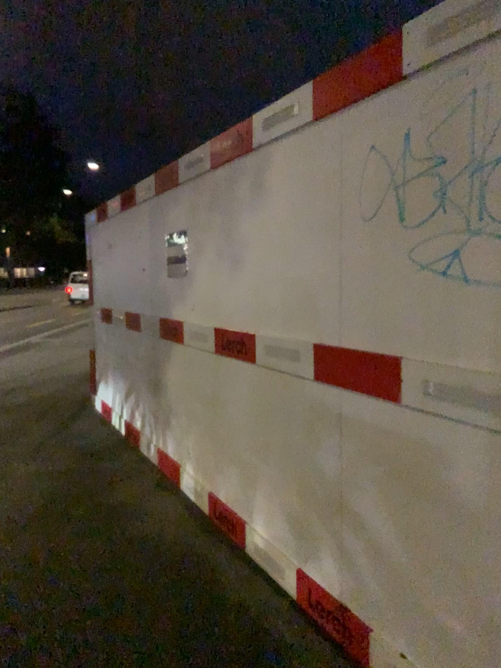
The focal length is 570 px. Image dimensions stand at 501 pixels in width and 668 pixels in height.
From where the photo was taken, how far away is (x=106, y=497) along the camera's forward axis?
360 cm

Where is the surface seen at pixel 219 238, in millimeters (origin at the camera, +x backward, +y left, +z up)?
(-3095, 168, 521)

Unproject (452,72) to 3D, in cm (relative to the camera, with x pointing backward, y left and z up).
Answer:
(-153, -55, 71)

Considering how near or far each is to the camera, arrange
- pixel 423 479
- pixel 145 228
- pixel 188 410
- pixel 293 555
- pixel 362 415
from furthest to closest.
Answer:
pixel 145 228, pixel 188 410, pixel 293 555, pixel 362 415, pixel 423 479

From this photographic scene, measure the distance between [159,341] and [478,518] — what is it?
2935 mm

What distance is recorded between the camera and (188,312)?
11.7ft

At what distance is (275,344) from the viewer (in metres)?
2.56

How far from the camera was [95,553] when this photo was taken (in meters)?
2.88

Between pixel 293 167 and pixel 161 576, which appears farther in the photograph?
pixel 161 576

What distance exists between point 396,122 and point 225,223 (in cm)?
140

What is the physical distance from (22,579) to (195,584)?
2.70 ft

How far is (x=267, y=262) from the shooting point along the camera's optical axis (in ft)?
8.52

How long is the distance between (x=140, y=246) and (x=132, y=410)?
4.62ft

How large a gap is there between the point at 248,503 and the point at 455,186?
194cm

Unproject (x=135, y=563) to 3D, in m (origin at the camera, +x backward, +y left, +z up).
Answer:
(-2.77, 0.56, -1.12)

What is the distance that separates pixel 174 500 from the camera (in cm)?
357

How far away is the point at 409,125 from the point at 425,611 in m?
1.49

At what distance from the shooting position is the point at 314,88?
2.12 m

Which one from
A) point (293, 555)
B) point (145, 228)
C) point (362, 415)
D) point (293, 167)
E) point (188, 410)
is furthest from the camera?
point (145, 228)

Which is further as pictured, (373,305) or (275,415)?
(275,415)

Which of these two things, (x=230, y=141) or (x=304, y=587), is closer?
(x=304, y=587)

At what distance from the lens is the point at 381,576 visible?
195cm

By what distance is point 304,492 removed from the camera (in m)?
2.40
